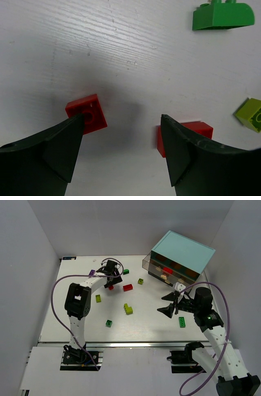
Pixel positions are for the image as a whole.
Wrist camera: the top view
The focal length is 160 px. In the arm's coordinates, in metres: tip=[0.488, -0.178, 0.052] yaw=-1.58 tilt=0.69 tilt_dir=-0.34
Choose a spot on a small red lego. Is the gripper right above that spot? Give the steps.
Small red lego: pixel (86, 114)
Spot straight below the gripper: (115, 107)
Offset right in the picture ≈ -0.031 m
Offset up in the picture ≈ 0.001 m
Picture right, in the arm's axes = (cos(yaw), sin(yaw)) = (cos(-1.58), sin(-1.58)) = (-0.009, -1.000)
Picture up, in the arm's axes = (-sin(yaw), cos(yaw)) = (1.000, -0.009)
Move = offset right · picture right + offset up · picture up = -0.031 · (-0.009, -1.000) + 0.001 · (1.000, -0.009) = (0.001, 0.031) m
Target = tip + move = (0.488, -0.178) + (0.001, 0.031) = (0.489, -0.147) m
Distance to move = √(0.001² + 0.031²) = 0.031 m
Lined up (within 0.02 m)? 0.031 ≥ 0.02, so no
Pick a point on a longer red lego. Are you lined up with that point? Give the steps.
Longer red lego: pixel (200, 127)
Spot straight below the gripper: (115, 107)
Offset right in the picture ≈ 0.099 m
Offset up in the picture ≈ -0.028 m
Picture right, in the arm's axes = (cos(yaw), sin(yaw)) = (cos(-1.58), sin(-1.58)) = (-0.009, -1.000)
Picture up, in the arm's axes = (-sin(yaw), cos(yaw)) = (1.000, -0.009)
Move = offset right · picture right + offset up · picture up = 0.099 · (-0.009, -1.000) + (-0.028) · (1.000, -0.009) = (-0.029, -0.099) m
Target = tip + move = (0.488, -0.178) + (-0.029, -0.099) = (0.459, -0.277) m
Distance to move = √((-0.029)² + (-0.099)²) = 0.103 m
Lined up (within 0.02 m)? 0.103 ≥ 0.02, so no
